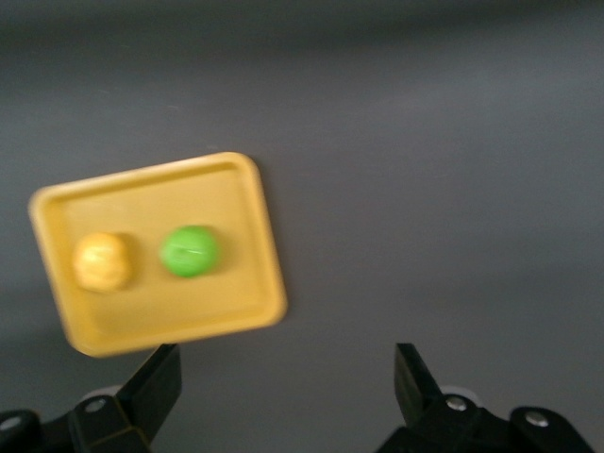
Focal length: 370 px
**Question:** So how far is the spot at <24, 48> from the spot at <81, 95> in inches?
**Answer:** 3.9 inches

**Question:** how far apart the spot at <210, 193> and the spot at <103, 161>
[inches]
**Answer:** 6.5 inches

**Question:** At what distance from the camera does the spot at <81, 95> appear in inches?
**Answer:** 20.6 inches

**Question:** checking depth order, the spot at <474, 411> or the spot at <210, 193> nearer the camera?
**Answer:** the spot at <474, 411>

